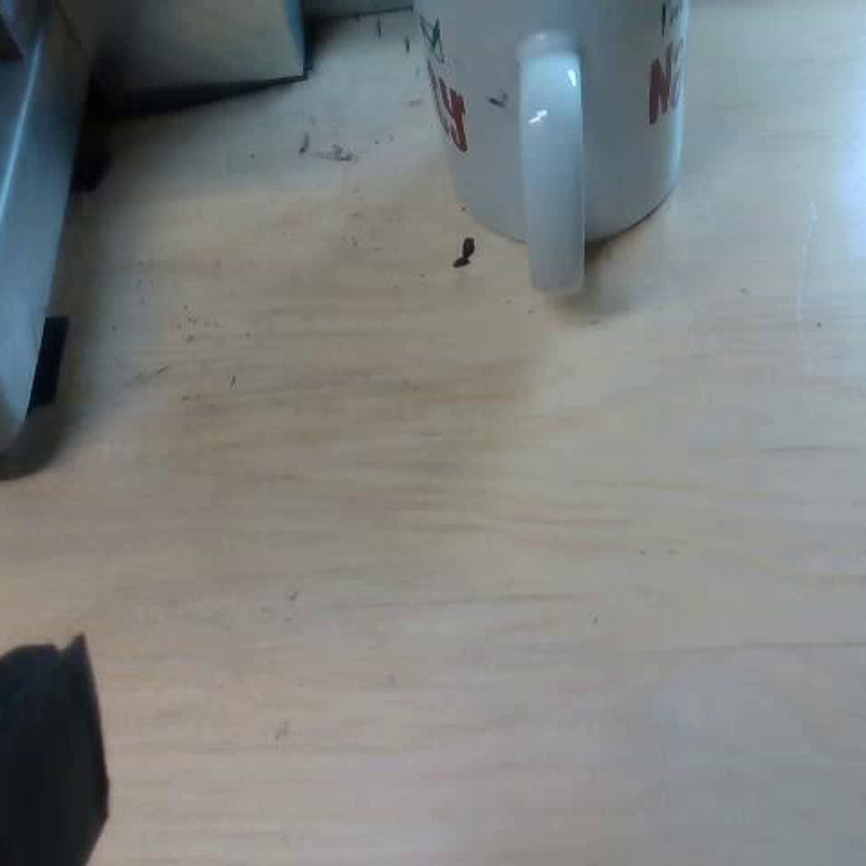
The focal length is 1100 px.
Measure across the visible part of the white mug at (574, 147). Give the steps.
Actual span ≈ 7.7 cm
Opposite edges: (446, 147), (679, 147)
Apparent span = 679 - 446 = 233 px
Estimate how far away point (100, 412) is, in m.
0.357
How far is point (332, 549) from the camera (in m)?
0.320
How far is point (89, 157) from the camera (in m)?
0.423
